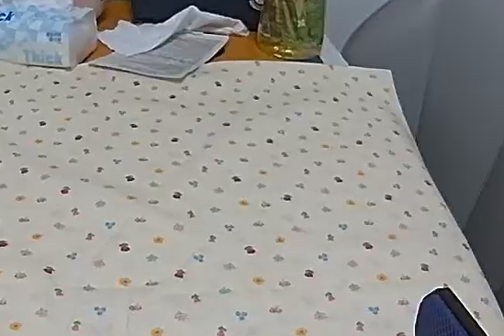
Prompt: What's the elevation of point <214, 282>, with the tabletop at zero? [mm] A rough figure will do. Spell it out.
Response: Zero millimetres.

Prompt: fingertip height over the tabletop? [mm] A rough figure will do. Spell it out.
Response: One hundred seventy-four millimetres.

